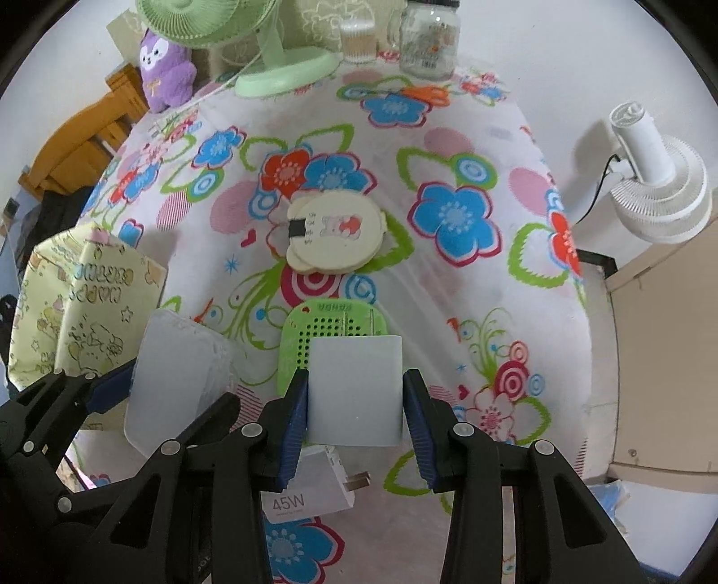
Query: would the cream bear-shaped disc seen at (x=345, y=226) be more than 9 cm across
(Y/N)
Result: N
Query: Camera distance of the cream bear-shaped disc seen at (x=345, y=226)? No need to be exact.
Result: 20 cm
